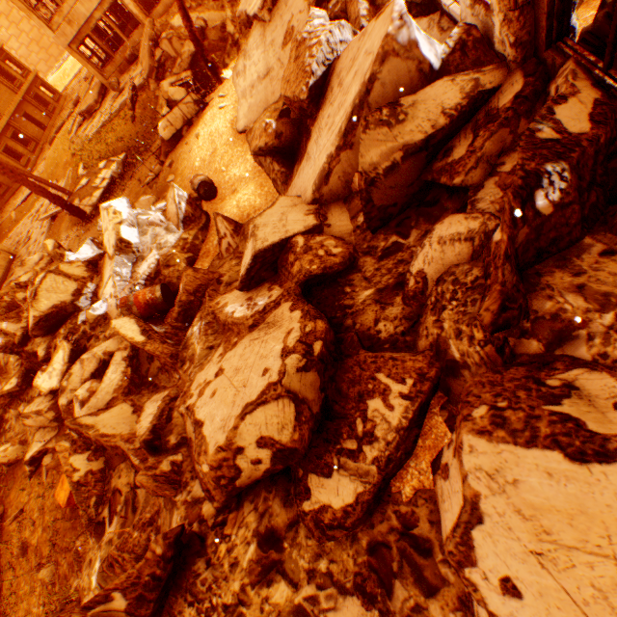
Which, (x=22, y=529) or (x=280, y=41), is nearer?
(x=22, y=529)

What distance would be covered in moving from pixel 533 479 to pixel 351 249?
9.55ft

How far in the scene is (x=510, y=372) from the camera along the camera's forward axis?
2080 mm

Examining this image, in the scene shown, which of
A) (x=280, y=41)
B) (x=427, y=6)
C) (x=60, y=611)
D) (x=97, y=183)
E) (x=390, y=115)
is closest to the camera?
(x=390, y=115)

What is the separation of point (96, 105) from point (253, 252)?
80.4ft

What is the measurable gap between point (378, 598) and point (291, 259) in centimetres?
341

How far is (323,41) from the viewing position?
4805 mm

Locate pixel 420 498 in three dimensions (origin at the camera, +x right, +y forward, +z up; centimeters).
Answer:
(94, 258, -159)

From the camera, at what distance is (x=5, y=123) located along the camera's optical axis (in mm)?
30141

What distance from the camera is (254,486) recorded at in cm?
302

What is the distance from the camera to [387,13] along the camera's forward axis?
3.41m

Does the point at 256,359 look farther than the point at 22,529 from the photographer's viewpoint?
No

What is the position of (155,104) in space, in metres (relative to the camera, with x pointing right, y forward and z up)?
(-7.96, 16.06, 10.62)

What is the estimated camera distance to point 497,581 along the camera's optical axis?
1664 mm

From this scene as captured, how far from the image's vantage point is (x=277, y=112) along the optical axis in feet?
21.7

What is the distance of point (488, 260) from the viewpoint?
2.19 metres

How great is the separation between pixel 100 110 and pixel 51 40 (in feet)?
174

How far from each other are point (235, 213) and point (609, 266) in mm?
6706

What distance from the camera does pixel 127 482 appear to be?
4020mm

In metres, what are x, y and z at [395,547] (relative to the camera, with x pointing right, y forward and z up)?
(0.71, 2.52, -1.95)

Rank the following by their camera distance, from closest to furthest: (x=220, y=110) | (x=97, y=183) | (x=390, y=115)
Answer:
(x=390, y=115) < (x=220, y=110) < (x=97, y=183)

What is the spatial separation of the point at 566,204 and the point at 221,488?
10.7 ft

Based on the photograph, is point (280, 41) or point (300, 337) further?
point (280, 41)
